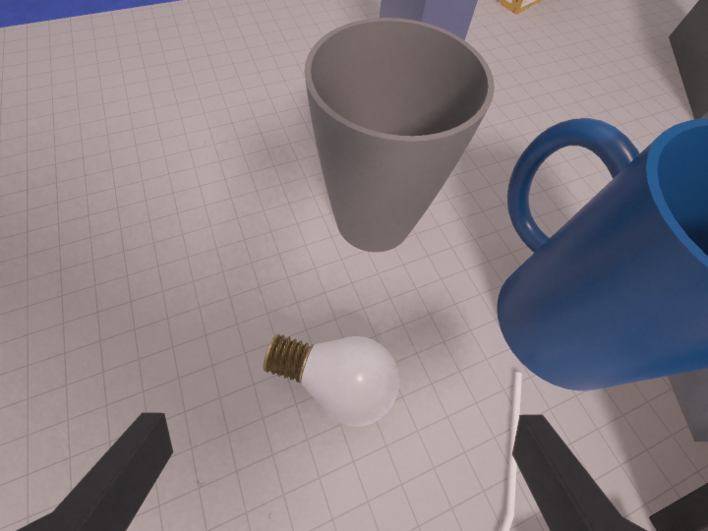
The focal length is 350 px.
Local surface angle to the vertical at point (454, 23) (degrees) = 0
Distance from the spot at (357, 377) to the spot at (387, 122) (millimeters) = 123
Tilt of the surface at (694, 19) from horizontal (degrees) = 90
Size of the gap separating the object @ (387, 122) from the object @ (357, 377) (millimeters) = 50
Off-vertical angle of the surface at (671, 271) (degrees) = 0
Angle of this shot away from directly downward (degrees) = 27
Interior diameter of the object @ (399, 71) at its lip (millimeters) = 62
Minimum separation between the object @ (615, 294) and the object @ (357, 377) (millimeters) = 61
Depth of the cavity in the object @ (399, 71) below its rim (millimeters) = 88
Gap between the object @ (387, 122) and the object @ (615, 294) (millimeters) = 30
